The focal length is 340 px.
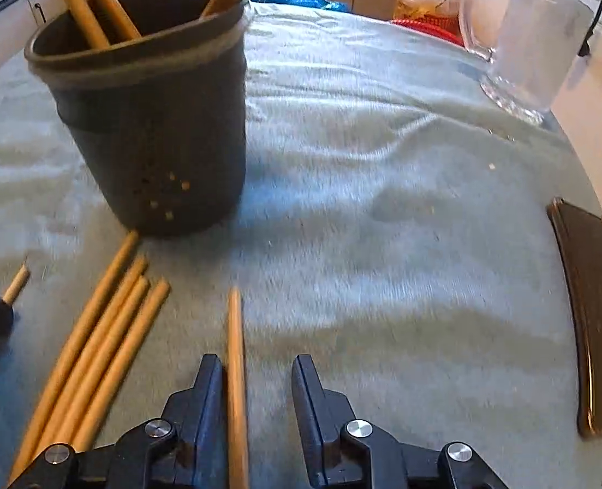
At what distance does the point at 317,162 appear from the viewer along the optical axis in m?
0.19

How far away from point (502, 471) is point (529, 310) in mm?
86

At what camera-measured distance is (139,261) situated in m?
0.14

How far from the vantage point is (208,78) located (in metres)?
0.09

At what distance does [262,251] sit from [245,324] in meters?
0.04

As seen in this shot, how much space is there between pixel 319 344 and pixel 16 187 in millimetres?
212

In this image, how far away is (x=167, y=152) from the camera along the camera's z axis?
0.358ft

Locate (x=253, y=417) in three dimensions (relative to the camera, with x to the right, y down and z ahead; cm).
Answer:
(-1.7, 6.5, 11.3)

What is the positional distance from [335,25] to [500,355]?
0.35 metres

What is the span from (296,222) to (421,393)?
9.7 centimetres

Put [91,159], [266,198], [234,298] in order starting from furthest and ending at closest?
[266,198] → [234,298] → [91,159]

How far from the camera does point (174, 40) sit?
0.07 m

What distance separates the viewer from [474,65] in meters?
0.31

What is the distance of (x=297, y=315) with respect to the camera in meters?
0.14

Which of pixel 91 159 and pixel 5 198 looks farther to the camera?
pixel 5 198

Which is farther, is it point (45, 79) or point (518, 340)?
point (518, 340)

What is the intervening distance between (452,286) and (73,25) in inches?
8.14

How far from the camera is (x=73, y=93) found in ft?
0.25

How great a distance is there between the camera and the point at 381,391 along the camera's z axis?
0.12m

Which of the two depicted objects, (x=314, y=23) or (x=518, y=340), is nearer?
(x=518, y=340)

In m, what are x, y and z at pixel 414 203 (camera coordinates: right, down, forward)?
(0.063, -0.023, 0.178)

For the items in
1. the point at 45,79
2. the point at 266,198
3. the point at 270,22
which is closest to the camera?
the point at 45,79

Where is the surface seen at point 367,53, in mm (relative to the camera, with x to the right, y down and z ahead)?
(69, -183, 280)
